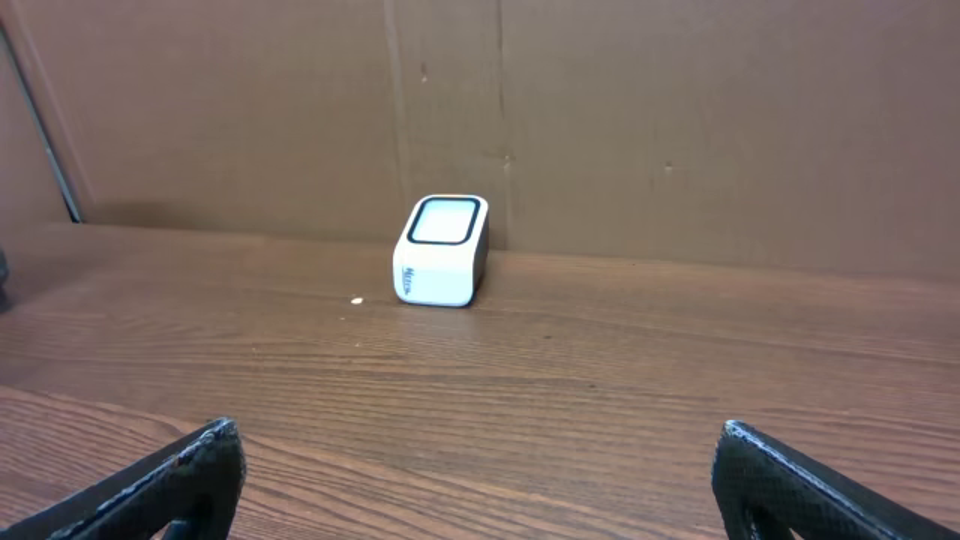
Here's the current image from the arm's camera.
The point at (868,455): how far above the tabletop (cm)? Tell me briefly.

Its height is 0.0 centimeters.

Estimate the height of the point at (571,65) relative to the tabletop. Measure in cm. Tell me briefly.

Its height is 23.0 centimeters.

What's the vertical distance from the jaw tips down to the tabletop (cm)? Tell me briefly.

The tips are 18.8 centimeters up.

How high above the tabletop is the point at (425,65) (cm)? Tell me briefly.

Its height is 23.7 centimeters.

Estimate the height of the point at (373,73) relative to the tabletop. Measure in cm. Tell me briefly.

Its height is 23.2 centimeters.

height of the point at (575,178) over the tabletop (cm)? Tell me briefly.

It's 10.1 centimeters up.

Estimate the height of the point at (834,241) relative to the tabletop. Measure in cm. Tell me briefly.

It's 3.7 centimeters up.

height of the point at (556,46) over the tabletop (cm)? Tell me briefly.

It's 25.1 centimeters up.

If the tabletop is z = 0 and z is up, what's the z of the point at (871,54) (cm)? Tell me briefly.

Its height is 23.0 centimeters.

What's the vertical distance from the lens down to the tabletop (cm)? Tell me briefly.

It's 25.9 centimeters up.

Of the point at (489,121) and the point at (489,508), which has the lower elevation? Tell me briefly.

It's the point at (489,508).

